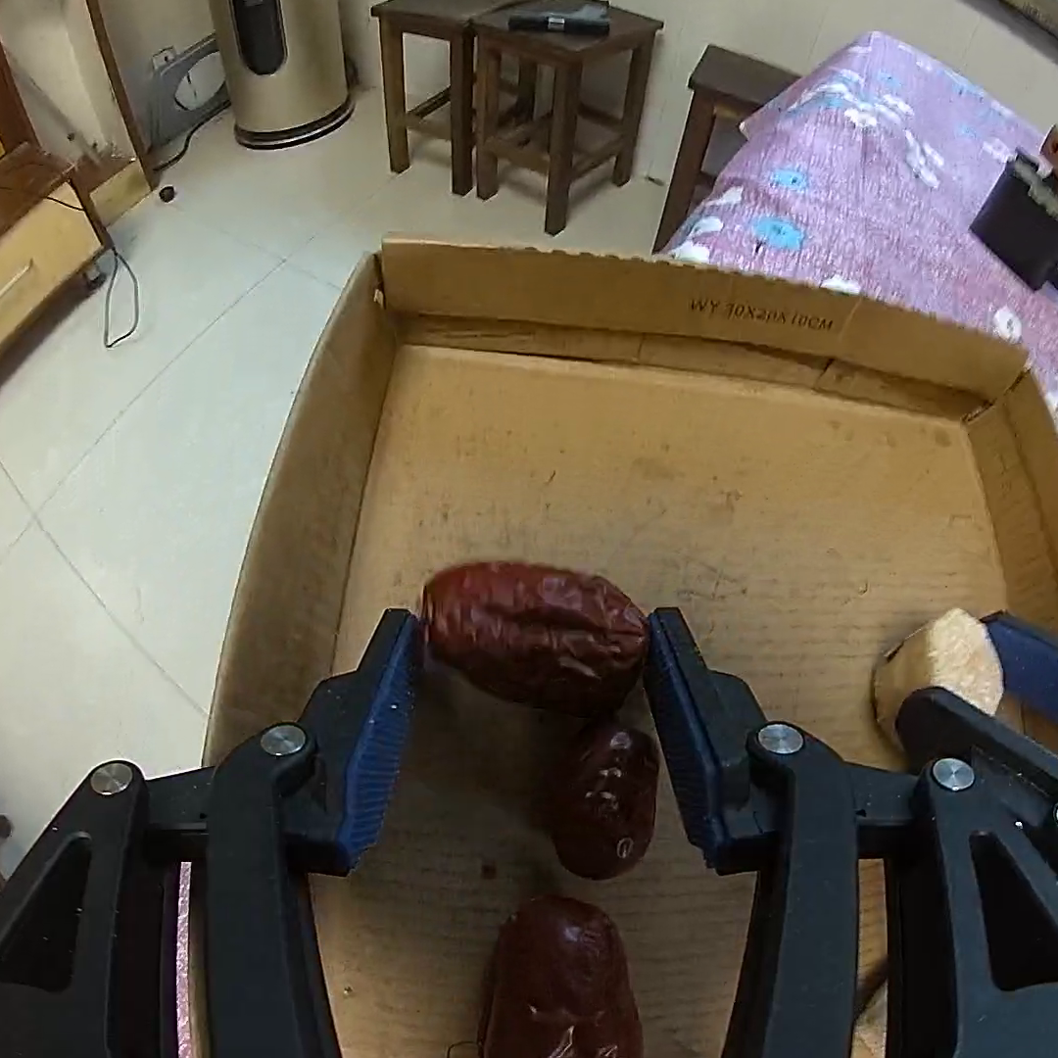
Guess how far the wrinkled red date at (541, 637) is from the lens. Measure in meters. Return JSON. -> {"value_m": 0.104}
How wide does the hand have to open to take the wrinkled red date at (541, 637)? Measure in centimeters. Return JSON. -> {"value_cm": 2.6}
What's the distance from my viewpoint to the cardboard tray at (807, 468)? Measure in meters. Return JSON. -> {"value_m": 0.156}
